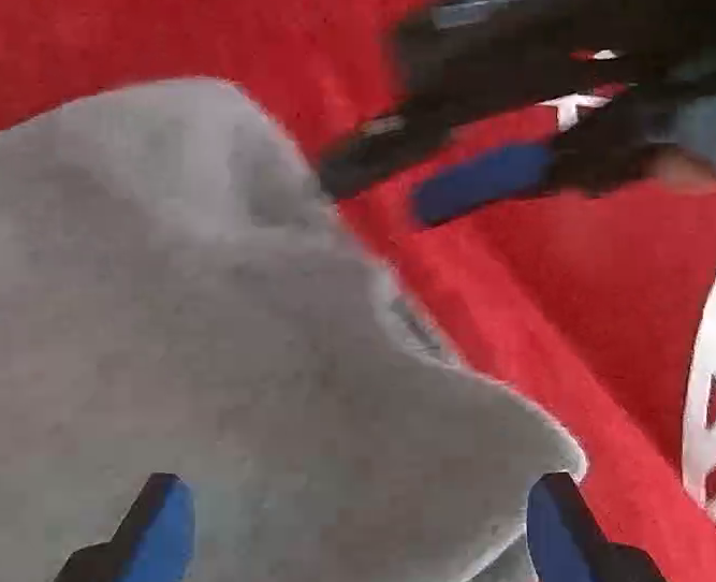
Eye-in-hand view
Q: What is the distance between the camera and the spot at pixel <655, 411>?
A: 29.5 cm
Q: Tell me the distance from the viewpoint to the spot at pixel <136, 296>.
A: 22.3 cm
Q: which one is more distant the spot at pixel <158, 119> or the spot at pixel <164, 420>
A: the spot at pixel <158, 119>
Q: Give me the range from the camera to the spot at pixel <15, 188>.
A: 25.1 cm
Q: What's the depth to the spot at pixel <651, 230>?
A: 33.5 cm
